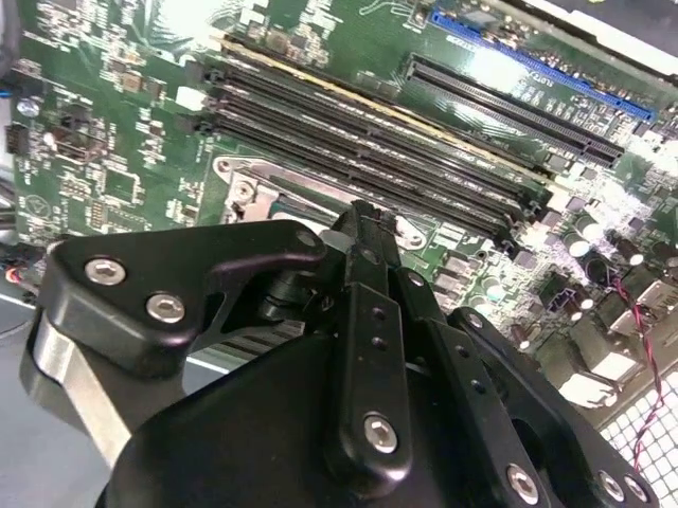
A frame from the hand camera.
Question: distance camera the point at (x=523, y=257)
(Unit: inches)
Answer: 7.0 inches

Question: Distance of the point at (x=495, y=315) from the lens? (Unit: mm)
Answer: 217 millimetres

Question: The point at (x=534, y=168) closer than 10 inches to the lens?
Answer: yes

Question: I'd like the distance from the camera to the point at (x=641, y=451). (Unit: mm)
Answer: 179 millimetres

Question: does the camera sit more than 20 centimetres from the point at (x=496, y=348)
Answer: no

